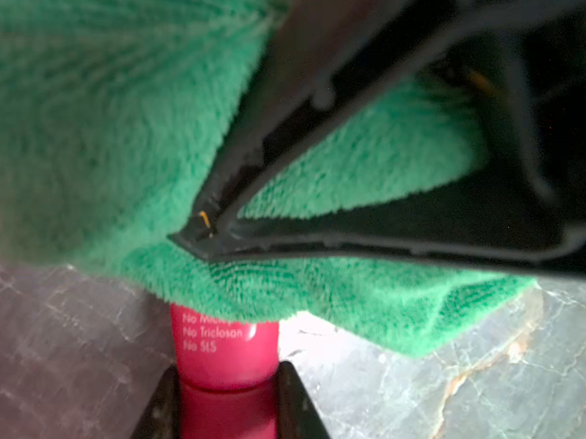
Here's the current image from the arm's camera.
Query: Work out how far the pink toothpaste tube at 227,350 is from the spot at pixel 488,433.
Result: 109 mm.
Query: From the camera's point of view, how much farther is the spot at pixel 488,433 than the pink toothpaste tube at 227,350?
Result: 56 mm.
Query: Let me know the depth of the spot at pixel 357,371.
Result: 122 mm.
Query: Who's closer to the camera, the spot at pixel 63,407 or the spot at pixel 546,347?
Result: The spot at pixel 63,407.
